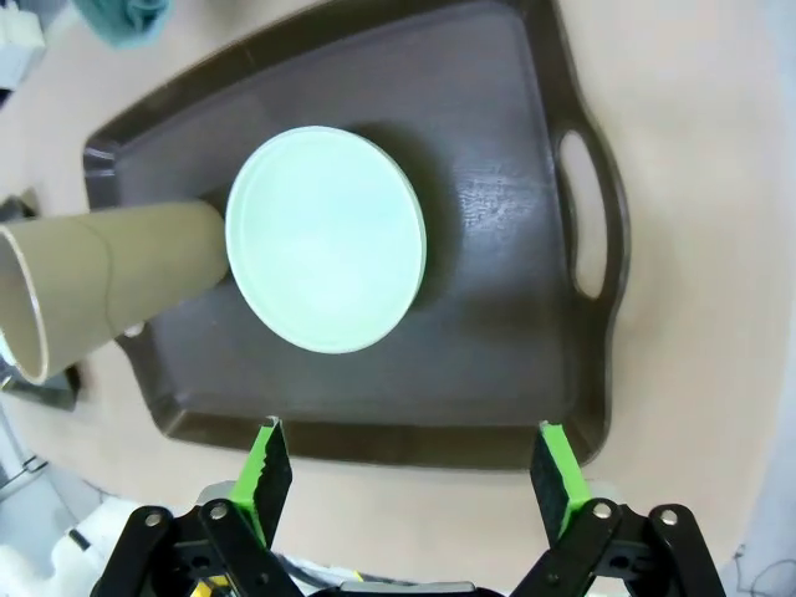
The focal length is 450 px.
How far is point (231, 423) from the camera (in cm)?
36.6
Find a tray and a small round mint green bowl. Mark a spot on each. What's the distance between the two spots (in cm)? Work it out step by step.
Tray: pixel (460, 86), depth ≈ 22.5 cm
Small round mint green bowl: pixel (327, 230), depth ≈ 26.6 cm
Gap across the image ≈ 10.7 cm
Depth gap = 26.6 - 22.5 = 4.1 cm
Straight-line distance = √(gap across the image² + depth gap²) = √(10.7² + 4.1²) = 11.5 cm
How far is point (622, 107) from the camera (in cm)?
20.1
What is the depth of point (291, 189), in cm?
24.4
